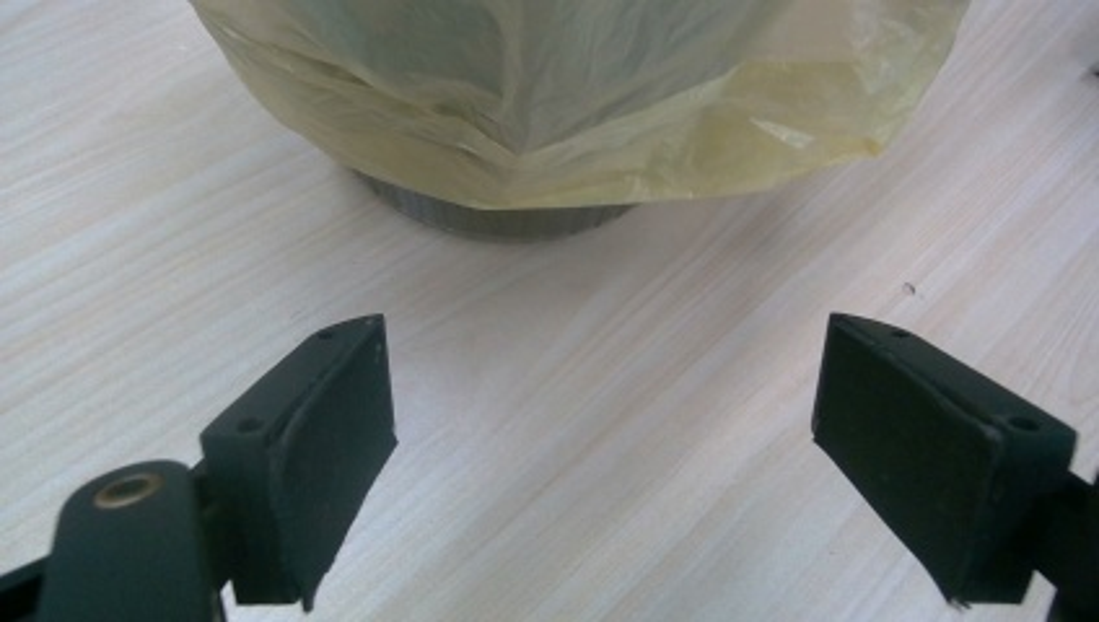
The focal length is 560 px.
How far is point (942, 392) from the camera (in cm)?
7.3
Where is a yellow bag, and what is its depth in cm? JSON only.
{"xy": [509, 104], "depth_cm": 12.6}
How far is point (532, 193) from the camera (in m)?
0.173
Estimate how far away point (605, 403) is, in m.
0.217
